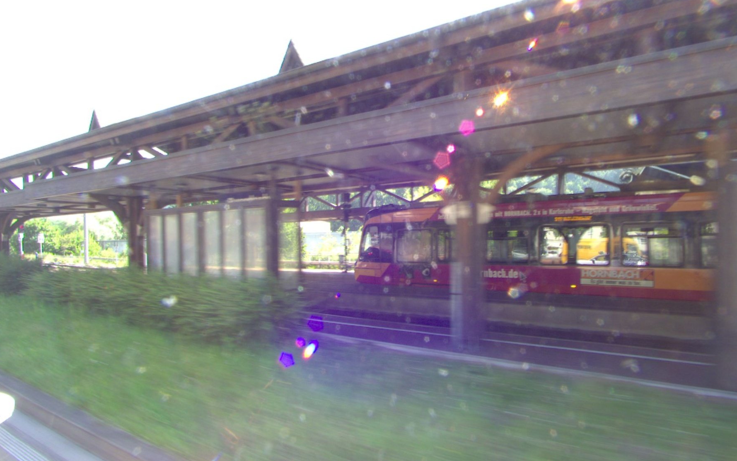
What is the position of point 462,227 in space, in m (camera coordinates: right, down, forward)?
(1.53, -0.04, 6.59)

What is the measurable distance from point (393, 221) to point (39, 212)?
51.5 feet

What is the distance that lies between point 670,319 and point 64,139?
1703 cm

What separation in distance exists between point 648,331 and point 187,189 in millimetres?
11740

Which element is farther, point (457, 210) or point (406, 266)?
point (406, 266)

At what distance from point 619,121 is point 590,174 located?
14.6m

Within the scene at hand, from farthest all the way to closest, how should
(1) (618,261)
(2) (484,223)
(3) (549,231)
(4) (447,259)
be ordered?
(4) (447,259) → (3) (549,231) → (1) (618,261) → (2) (484,223)

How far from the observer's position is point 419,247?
15609mm

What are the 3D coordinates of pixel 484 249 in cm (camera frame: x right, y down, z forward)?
(188, 30, 657)

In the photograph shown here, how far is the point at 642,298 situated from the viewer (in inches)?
462

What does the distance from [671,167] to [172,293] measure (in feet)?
60.0

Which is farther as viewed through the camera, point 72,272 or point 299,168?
point 72,272

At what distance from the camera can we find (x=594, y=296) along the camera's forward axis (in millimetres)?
11872

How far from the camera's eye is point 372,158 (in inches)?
253

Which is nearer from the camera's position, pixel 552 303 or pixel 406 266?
pixel 552 303

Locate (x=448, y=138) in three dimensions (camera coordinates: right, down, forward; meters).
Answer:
(1.06, -1.17, 5.39)

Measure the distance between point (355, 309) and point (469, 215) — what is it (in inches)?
313

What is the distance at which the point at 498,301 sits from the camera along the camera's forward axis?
37.7 feet

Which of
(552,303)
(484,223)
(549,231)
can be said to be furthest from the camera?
(549,231)

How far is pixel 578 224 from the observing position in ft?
41.6

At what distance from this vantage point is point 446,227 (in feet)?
49.0

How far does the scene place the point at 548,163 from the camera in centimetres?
729

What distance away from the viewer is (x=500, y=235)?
1601cm
